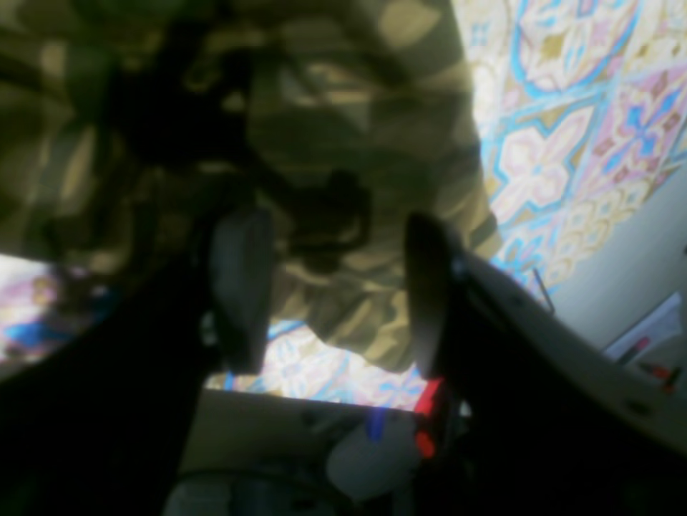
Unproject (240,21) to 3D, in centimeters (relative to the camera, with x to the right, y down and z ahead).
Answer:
(-3.5, -8.0, 13.1)

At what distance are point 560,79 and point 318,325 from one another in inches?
7.51

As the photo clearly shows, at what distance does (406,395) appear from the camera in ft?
1.15

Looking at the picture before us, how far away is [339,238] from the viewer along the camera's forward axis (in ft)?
0.61

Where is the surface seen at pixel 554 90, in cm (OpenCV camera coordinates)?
(11.6, -9.2, 21.9)

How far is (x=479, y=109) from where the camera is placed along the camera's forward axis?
20.3 cm

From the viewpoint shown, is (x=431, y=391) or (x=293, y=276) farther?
(x=431, y=391)

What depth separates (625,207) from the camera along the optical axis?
329 millimetres

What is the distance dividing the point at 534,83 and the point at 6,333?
0.920 ft

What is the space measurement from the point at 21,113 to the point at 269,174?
0.267ft

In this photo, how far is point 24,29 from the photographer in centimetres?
10.8

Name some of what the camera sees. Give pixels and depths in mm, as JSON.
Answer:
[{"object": "shirt", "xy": [333, 130], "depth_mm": 161}]

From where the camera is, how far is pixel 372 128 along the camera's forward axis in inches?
6.56

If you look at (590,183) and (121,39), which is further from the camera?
(590,183)

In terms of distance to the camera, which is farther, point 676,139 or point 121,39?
point 676,139

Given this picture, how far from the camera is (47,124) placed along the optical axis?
0.12 m

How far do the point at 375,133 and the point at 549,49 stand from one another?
0.11 meters

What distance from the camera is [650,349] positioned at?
0.60 m
